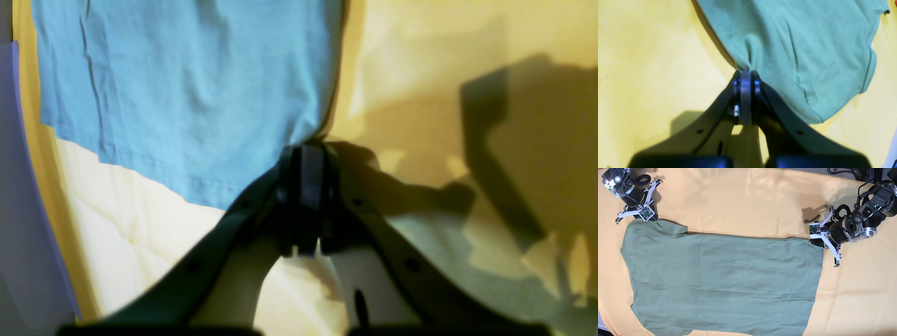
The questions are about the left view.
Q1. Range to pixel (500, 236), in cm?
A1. Approx. 9.3cm.

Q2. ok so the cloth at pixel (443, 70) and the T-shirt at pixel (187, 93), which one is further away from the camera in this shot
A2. The T-shirt.

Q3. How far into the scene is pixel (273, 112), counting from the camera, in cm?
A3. Approx. 12.5cm.

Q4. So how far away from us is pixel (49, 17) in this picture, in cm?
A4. Approx. 22.6cm.

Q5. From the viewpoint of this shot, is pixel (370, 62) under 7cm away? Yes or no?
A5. No.

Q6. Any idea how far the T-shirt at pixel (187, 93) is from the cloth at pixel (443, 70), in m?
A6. Approx. 0.136m.

